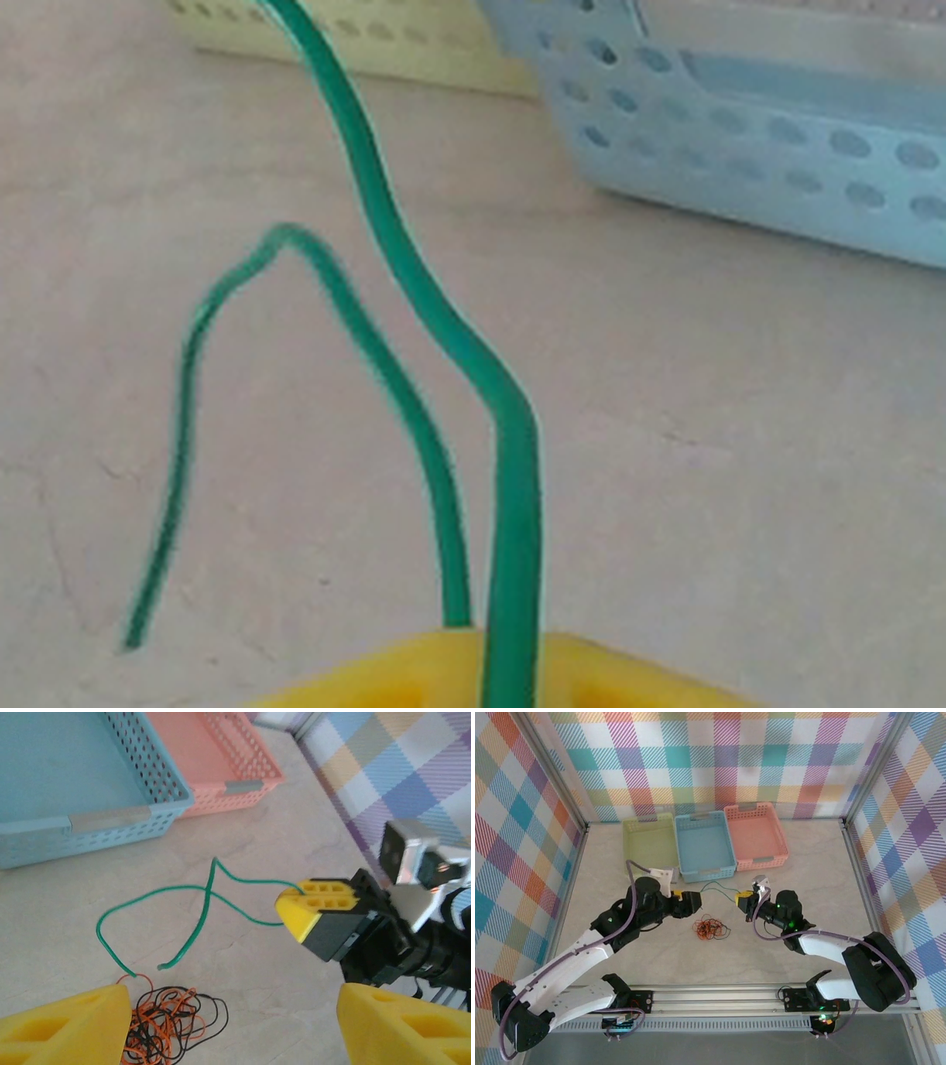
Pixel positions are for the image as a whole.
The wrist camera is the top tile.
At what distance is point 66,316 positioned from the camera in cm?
40.4

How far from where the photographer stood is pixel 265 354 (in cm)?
35.9

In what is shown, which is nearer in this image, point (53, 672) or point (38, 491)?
point (53, 672)

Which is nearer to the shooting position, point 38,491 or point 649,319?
point 649,319

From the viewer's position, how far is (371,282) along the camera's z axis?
0.36 m

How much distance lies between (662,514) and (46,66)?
1.165ft

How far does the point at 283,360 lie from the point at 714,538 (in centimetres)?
13.2

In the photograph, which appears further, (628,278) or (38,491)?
(38,491)

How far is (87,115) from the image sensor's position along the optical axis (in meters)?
0.49

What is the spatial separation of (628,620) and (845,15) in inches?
4.77

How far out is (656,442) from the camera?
0.29 meters

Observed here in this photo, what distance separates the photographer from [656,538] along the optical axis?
27.7 cm

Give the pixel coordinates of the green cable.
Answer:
(508, 538)

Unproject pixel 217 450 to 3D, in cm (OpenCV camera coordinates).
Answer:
(-6.4, 2.3, 34.1)

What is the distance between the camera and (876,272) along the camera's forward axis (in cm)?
30.0

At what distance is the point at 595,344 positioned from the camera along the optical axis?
318 mm

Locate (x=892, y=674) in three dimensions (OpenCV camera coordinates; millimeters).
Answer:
(73, 55, 240)

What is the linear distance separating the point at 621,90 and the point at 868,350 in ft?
0.26
